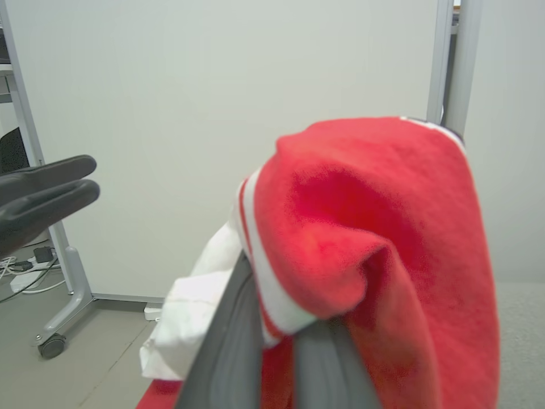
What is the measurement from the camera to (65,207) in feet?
0.480

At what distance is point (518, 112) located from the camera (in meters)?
0.535

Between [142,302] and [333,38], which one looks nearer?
[333,38]

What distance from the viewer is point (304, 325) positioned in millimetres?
68

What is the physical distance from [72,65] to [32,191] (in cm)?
71.3

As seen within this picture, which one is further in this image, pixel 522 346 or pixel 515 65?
pixel 515 65

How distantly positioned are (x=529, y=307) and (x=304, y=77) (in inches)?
21.48

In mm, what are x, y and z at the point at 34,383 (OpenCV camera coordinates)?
(-600, 451, 685)

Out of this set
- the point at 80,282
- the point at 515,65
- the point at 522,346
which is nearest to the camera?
the point at 522,346

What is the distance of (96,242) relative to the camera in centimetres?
82.8

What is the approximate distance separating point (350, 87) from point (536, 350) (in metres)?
0.519

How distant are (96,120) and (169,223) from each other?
0.313 meters

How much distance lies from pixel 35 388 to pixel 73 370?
85 millimetres

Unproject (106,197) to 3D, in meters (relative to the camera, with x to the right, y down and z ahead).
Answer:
(-0.452, -0.017, 0.764)

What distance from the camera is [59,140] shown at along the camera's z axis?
732mm

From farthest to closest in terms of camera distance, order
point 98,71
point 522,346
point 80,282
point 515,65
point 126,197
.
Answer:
point 80,282, point 126,197, point 98,71, point 515,65, point 522,346

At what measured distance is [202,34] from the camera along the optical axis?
0.590m

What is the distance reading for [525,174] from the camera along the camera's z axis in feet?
1.878

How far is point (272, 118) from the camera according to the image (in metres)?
0.626

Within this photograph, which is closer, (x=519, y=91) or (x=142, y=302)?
(x=519, y=91)

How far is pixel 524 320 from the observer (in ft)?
1.060

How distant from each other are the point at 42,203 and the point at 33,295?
48.45 inches

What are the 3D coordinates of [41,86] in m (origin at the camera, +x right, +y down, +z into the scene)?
(-0.578, -0.295, 0.689)
